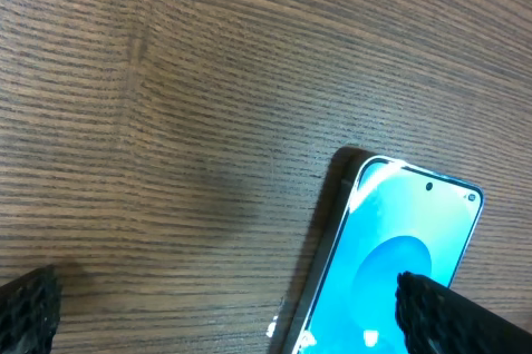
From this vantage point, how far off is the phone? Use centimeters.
The picture puts the phone at a depth of 13.6 centimeters.
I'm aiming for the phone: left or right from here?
The phone lies to the gripper's right.
